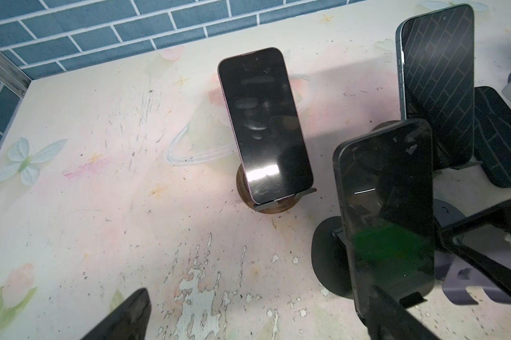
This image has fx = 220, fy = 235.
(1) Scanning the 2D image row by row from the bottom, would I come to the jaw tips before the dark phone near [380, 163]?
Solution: Yes.
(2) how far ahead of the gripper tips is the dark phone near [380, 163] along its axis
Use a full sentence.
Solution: To be level with the dark phone near [380, 163], the gripper must still advance 7.1 centimeters.
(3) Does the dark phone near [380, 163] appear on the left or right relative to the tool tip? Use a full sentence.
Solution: Relative to the gripper, the dark phone near [380, 163] is on the right.
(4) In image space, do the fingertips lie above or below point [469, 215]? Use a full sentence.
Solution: The fingertips appear below point [469, 215] in the photo.
